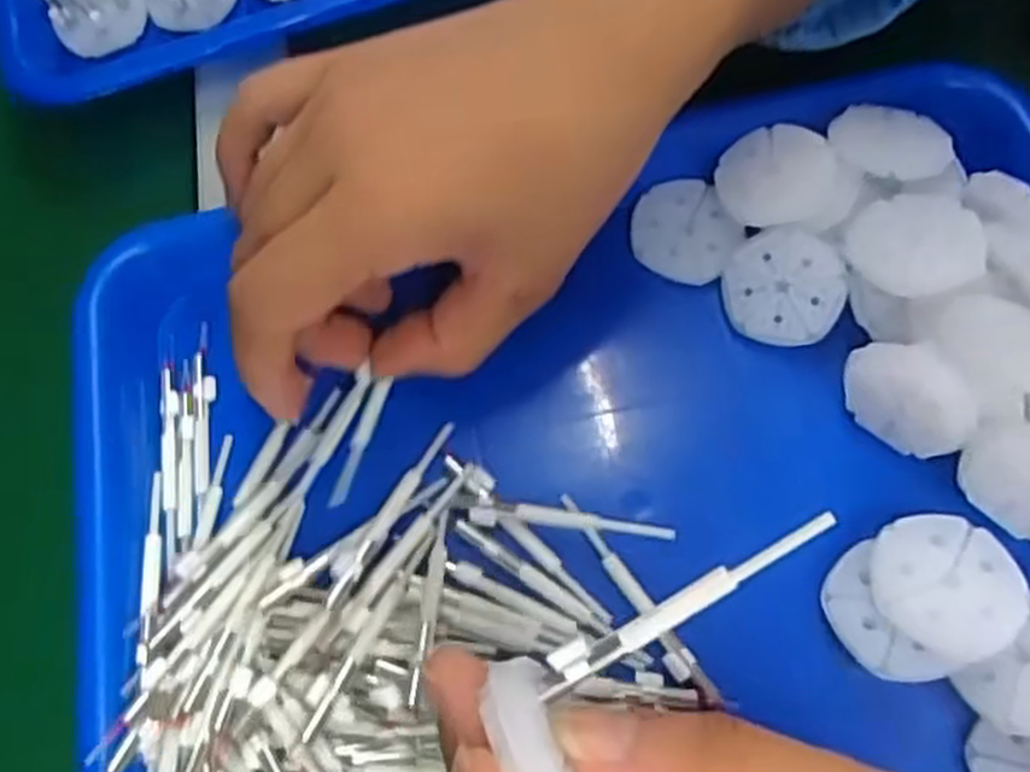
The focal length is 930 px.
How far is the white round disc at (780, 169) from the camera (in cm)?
31.1
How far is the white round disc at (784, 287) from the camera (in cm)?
30.5
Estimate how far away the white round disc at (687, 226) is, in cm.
32.3
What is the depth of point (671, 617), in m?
0.177
